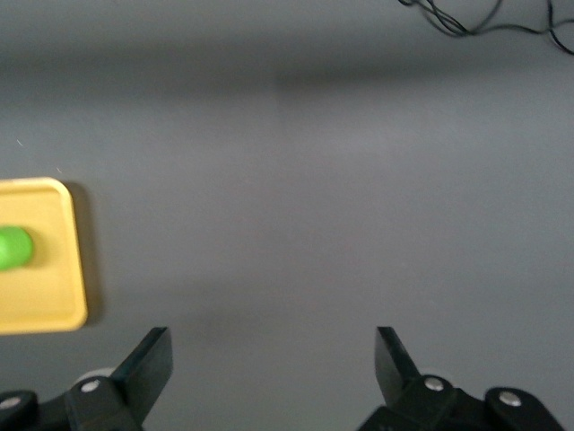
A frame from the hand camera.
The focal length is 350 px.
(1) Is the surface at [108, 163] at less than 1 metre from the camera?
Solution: yes
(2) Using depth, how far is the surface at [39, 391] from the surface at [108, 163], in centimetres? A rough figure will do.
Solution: around 45 centimetres
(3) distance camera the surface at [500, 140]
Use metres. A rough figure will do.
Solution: around 0.58 metres
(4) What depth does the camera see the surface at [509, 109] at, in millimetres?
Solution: around 572 millimetres
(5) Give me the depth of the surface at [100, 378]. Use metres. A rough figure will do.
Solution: around 0.11 metres
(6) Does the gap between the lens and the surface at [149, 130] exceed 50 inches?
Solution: no
